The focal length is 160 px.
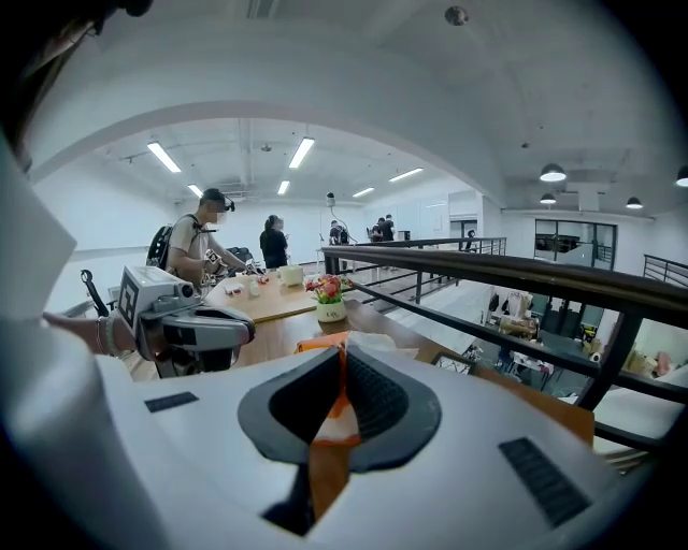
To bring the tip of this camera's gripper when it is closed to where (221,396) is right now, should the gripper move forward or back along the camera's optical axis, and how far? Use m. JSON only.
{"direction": "back", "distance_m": 0.063}

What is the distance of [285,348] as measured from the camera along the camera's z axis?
49.0 cm

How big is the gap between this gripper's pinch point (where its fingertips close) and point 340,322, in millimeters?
560

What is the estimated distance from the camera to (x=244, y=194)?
461.5 cm

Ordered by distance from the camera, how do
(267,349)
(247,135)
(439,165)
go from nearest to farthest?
(267,349), (439,165), (247,135)

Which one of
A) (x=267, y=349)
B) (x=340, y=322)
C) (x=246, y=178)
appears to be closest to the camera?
(x=267, y=349)

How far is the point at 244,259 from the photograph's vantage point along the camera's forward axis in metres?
3.17

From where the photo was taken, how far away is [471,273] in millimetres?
394

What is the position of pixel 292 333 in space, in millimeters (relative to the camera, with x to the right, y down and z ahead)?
(-198, 239, 581)

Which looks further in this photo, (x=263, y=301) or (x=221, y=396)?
(x=263, y=301)

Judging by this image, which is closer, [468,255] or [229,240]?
[468,255]

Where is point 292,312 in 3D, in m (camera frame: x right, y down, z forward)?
(-0.248, 0.197, 0.744)

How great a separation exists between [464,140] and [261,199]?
220.93 inches

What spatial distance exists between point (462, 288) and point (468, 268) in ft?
9.78

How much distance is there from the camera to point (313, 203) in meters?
5.30

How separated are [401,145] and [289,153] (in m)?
3.06

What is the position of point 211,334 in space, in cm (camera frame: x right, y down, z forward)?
(-13.7, 6.5, 13.3)

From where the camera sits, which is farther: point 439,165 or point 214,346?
point 439,165

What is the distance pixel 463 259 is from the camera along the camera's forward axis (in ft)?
1.34

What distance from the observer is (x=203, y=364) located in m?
0.14

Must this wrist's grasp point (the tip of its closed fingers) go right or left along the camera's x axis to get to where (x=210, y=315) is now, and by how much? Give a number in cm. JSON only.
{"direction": "left", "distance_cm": 17.4}

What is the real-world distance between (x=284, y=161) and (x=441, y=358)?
4988 millimetres

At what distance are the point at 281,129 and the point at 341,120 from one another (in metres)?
2.39

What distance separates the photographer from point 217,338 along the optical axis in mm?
135

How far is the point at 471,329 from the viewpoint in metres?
0.43

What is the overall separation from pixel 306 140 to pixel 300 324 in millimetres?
2992

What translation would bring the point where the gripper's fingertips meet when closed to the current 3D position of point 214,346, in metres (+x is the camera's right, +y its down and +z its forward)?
(-0.129, 0.026, 0.028)
